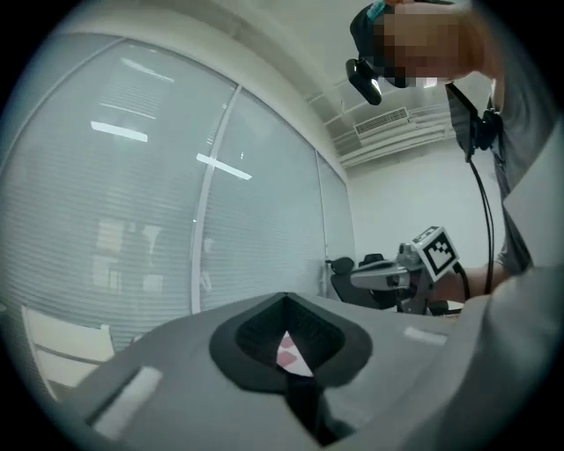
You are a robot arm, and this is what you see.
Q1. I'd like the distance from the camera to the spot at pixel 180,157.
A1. 46.1 centimeters

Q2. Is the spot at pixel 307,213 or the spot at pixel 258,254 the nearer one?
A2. The spot at pixel 258,254

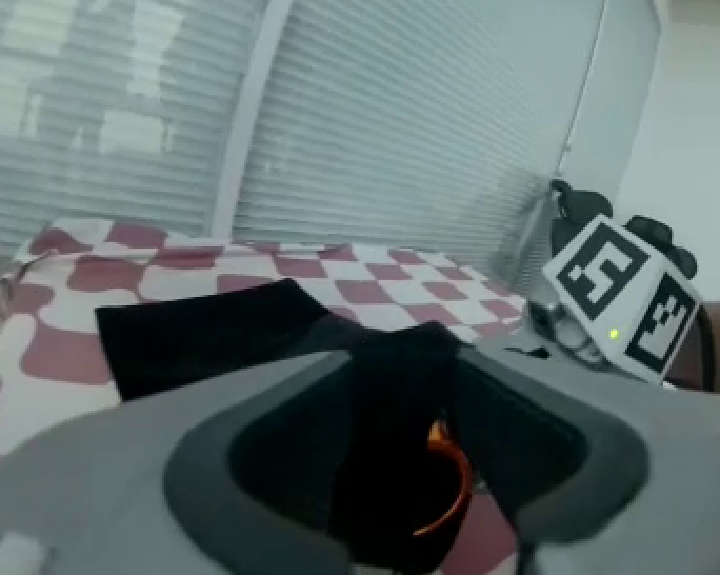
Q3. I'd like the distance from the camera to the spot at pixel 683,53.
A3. 103.4 centimeters

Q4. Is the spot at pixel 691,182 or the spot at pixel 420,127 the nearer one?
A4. The spot at pixel 420,127

